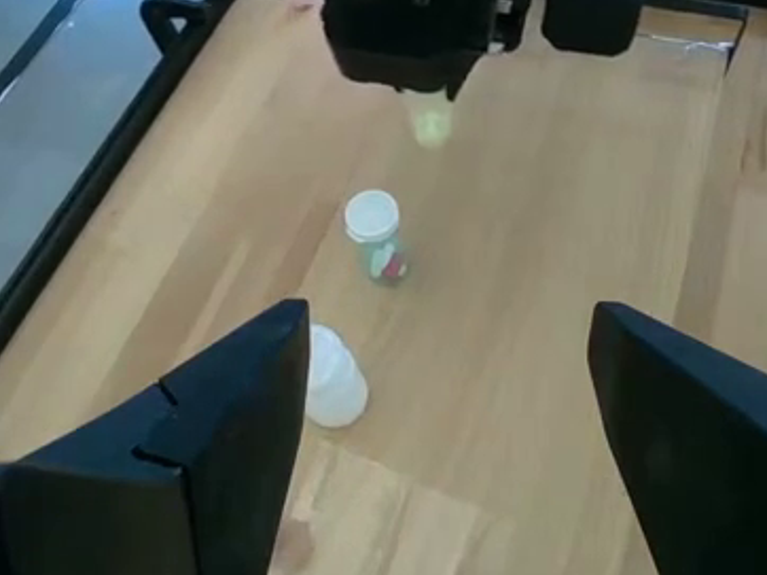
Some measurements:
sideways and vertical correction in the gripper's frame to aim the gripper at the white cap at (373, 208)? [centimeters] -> Left 1.8 cm and down 5.3 cm.
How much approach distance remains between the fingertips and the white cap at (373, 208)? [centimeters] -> 22.0 cm.
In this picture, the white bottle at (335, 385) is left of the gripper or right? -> Left.
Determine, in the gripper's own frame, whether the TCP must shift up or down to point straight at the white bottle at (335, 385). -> Down.
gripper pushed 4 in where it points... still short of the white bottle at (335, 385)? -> Yep.
